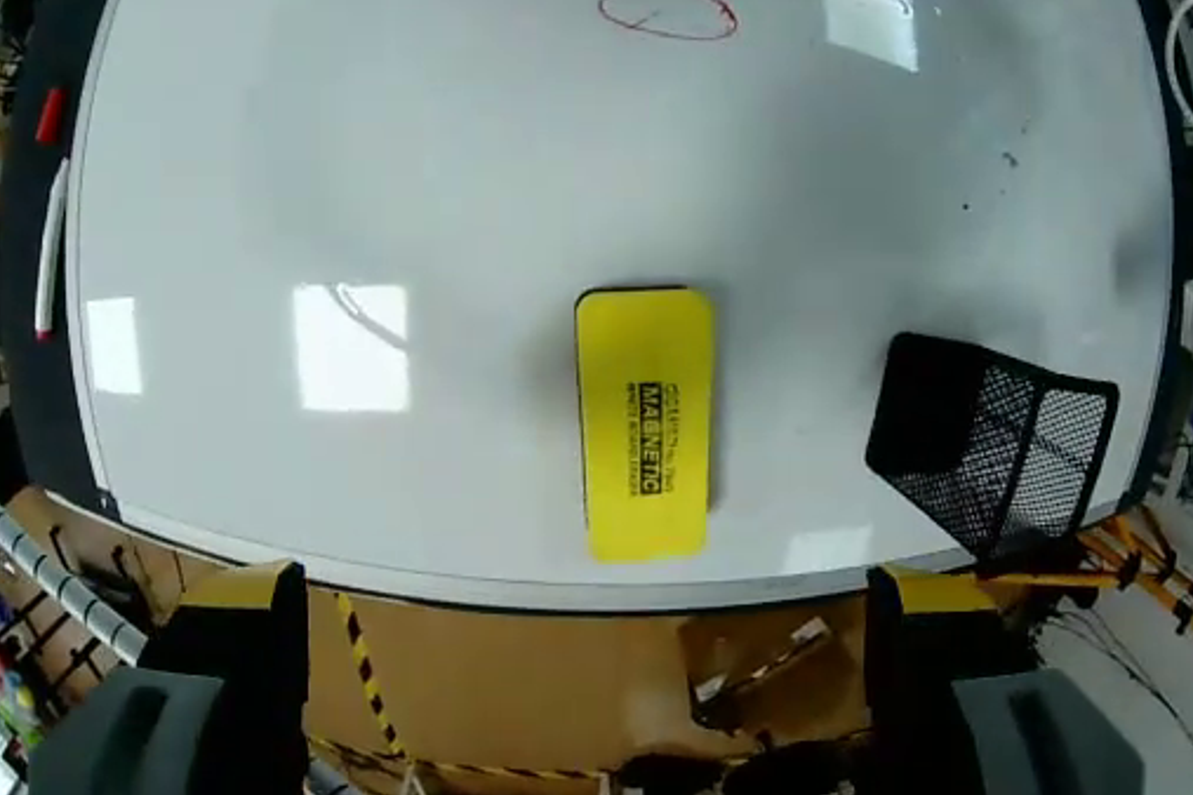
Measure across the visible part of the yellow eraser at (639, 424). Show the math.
True span ≈ 4.8 cm
Endpoints: (582, 424), (709, 424)
Span in pixels = 709 - 582 = 127 px
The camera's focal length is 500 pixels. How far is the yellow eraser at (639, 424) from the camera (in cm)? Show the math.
Depth = focal length * true span / span in pixels = 500 * 4.8 / 127 = 18.9 cm
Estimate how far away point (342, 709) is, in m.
1.225
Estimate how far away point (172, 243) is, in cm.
18.2
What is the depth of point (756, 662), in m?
0.933
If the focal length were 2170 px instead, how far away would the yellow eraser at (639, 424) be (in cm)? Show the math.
Depth = focal length * true span / span in pixels = 2170 * 4.8 / 127 = 82.0 cm
